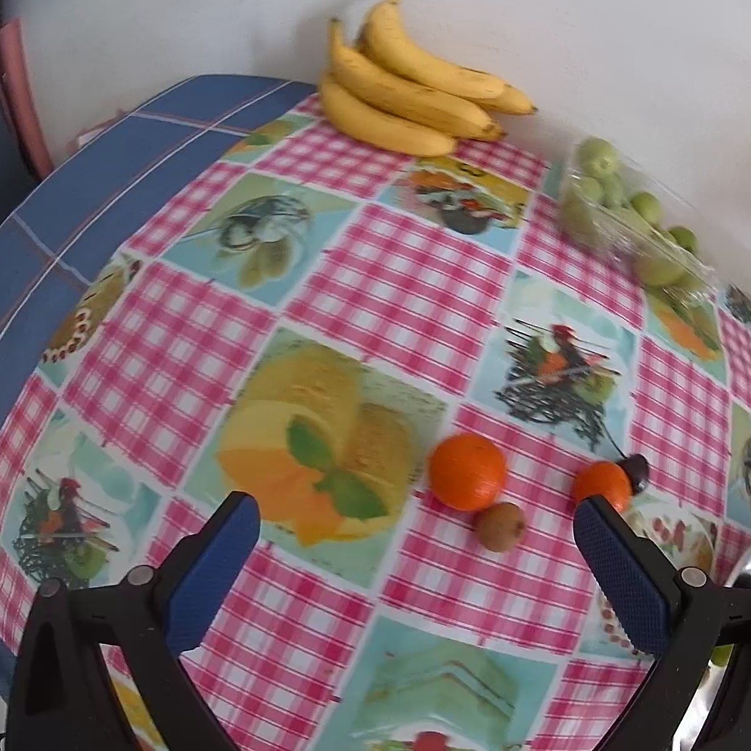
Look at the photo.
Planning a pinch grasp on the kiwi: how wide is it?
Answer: Probably around 27 mm.
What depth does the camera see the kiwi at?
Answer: Close to 172 mm.
